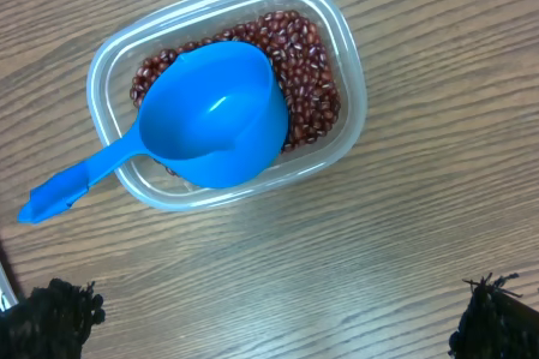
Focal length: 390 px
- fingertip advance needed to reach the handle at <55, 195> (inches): 4.8
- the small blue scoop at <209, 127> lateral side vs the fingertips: left
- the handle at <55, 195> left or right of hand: left
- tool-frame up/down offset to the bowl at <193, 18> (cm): 5.3 up
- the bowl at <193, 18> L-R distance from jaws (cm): 5.2 left
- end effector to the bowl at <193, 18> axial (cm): 17.2
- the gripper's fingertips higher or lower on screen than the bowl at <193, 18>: lower
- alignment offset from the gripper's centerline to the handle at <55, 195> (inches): 5.1 left, then 1.6 down
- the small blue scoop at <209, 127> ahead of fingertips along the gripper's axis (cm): 18.0
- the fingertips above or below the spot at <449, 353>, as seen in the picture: above
